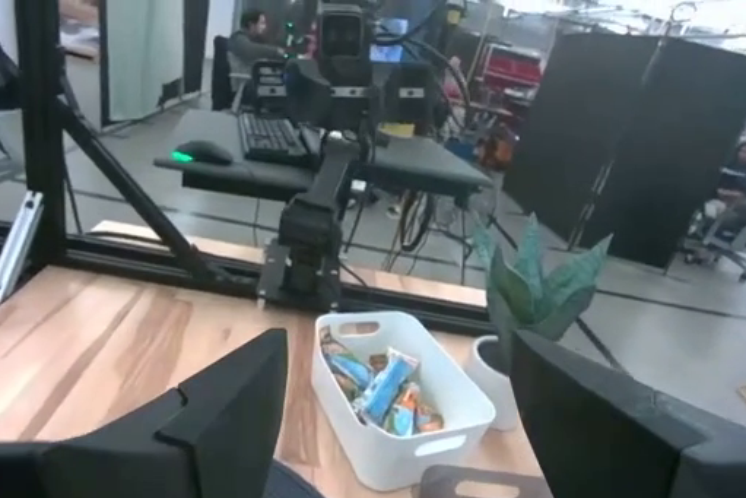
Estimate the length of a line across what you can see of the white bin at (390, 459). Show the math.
True size ≈ 15.7 cm
Edges: (328, 420), (451, 358)
Size in pixels = √((451 − 328)² + (420 − 358)²) = 138 px
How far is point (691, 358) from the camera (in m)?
3.004
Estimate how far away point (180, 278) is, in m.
0.722
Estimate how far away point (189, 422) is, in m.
0.064
